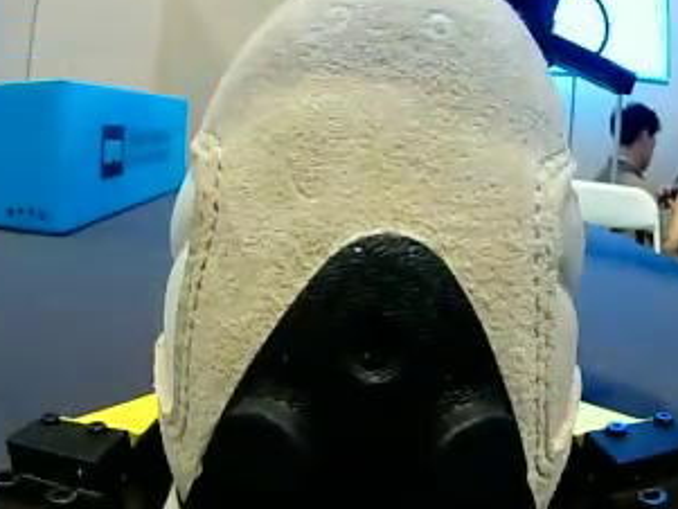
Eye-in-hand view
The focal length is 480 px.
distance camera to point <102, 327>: 0.225 meters
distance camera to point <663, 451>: 0.064 meters
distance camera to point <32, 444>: 0.067 meters
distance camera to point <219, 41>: 2.452 meters
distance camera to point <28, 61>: 1.994 meters
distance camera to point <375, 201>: 0.070 meters
